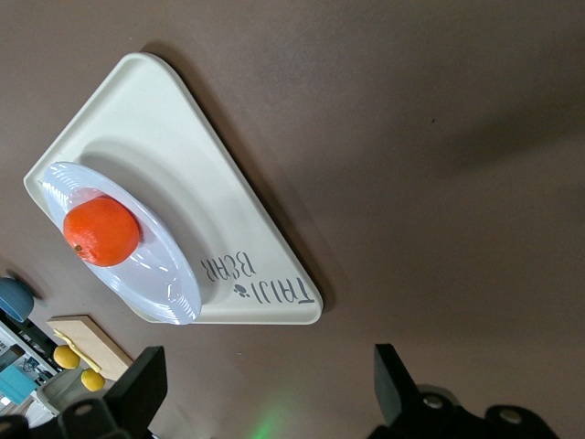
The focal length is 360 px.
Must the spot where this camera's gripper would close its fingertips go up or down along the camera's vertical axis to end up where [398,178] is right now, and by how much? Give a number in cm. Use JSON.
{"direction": "up", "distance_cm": 8.5}

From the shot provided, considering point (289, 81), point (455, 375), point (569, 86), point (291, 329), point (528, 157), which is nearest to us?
point (569, 86)

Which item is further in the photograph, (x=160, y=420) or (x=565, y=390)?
(x=160, y=420)

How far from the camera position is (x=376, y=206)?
0.236 meters

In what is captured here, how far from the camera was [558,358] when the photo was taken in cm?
23.5

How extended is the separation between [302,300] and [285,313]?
34 mm

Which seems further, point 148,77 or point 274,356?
point 274,356

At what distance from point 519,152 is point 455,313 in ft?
0.428

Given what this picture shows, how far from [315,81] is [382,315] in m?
0.194

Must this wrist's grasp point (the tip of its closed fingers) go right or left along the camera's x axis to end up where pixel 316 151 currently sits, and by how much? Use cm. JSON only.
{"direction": "right", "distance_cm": 2.5}

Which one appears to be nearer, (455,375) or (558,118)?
(558,118)

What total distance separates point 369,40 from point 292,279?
20.8 cm

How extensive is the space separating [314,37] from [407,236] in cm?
13.6

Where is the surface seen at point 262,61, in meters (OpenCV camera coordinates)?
(-0.019, -0.097, 0.214)

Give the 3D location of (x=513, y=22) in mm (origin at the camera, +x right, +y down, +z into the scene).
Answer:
(92, -84, 147)

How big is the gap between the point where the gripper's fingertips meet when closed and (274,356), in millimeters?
299

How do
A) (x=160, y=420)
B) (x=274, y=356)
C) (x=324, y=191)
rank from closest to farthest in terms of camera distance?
(x=324, y=191)
(x=274, y=356)
(x=160, y=420)

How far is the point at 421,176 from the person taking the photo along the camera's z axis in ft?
0.681

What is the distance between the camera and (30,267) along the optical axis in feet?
2.552

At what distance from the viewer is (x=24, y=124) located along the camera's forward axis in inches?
15.94

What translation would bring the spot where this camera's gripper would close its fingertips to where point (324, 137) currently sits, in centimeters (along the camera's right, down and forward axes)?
(3.0, -11.2, 6.0)

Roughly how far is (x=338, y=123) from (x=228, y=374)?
482 mm

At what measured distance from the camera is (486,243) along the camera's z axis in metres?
0.213

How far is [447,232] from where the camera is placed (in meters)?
0.221

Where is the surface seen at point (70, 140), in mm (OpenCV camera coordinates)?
(-234, -84, 366)

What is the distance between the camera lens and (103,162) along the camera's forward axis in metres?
0.363

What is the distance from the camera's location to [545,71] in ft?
0.498
